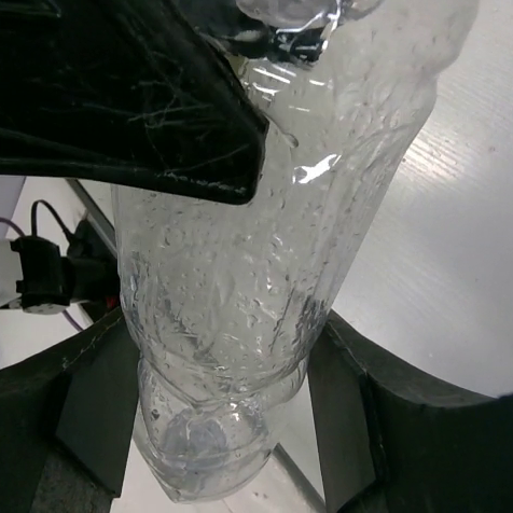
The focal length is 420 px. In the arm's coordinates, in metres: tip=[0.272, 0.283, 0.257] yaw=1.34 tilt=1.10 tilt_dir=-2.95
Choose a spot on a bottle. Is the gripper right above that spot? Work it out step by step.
Bottle: pixel (230, 287)
Going straight down, the gripper lands at: (422, 295)
Offset right in the image ≈ 0.031 m (as if seen from straight overhead; perspective puts the point's pixel left of the landing spot)
Offset up in the image ≈ 0.007 m
Image right, in the arm's axes = (cos(yaw), sin(yaw)) = (cos(1.34), sin(1.34)) = (0.229, 0.973)
Image up, in the arm's axes = (-sin(yaw), cos(yaw)) = (-0.973, 0.229)
Move = offset right * image right + offset up * image up = 0.031 * (0.229, 0.973) + 0.007 * (-0.973, 0.229) = (0.000, 0.032) m
Goal = tip + move = (0.272, 0.283) + (0.000, 0.032) = (0.272, 0.315) m
Length of the move = sqrt(0.000^2 + 0.032^2) = 0.032 m
Lined up (within 0.02 m)? 0.032 >= 0.02, so no
